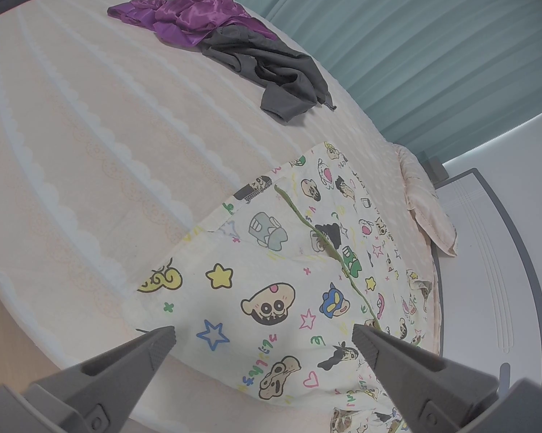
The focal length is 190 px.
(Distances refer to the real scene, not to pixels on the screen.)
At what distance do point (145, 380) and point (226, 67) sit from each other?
0.450 meters

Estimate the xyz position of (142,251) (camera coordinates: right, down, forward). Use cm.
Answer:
(-10.0, 2.5, 12.5)

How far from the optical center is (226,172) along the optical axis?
20.9 cm

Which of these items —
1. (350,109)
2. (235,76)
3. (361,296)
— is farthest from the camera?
(350,109)

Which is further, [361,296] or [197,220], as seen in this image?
[361,296]

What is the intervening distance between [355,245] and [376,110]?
144.2 cm

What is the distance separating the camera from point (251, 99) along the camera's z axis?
0.307 metres

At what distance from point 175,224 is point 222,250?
0.047 metres

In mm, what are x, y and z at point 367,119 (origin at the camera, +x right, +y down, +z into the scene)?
(555, -567, 962)

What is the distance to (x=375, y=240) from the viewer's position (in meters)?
0.352

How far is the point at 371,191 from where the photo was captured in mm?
462

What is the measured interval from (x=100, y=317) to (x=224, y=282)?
100 mm

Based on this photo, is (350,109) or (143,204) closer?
(143,204)

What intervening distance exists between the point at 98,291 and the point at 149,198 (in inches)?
3.40

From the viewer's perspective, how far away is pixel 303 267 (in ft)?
0.589

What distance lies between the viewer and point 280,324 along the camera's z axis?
15.6 centimetres

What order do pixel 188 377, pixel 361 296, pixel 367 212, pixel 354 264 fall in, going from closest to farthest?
pixel 188 377 < pixel 361 296 < pixel 354 264 < pixel 367 212

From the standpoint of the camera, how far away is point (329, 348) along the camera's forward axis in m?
0.171

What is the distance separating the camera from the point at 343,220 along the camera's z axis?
311 mm

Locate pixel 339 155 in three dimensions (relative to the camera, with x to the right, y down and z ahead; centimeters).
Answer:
(15.1, -13.6, 39.8)

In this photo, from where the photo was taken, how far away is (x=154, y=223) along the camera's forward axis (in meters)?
0.140

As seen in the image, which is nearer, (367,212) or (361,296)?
(361,296)

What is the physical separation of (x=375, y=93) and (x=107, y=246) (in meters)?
1.663
